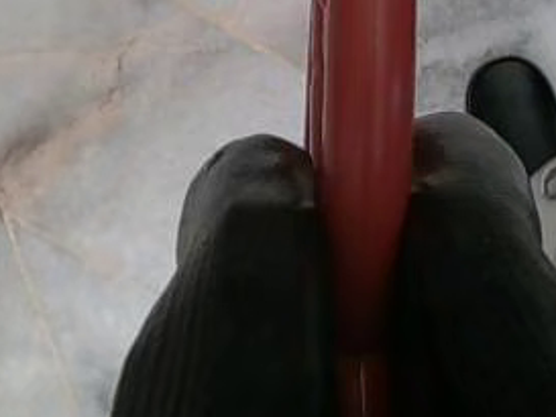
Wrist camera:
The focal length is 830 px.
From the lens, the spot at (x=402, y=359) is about 6.7 cm away.
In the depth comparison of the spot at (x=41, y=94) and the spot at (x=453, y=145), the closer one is the spot at (x=453, y=145).
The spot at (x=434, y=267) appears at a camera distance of 6.5 cm.
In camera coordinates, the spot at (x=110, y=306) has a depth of 72.6 cm.
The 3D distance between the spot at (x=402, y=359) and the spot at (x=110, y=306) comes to 68.1 cm.
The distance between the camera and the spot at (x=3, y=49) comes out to 69.0 cm.
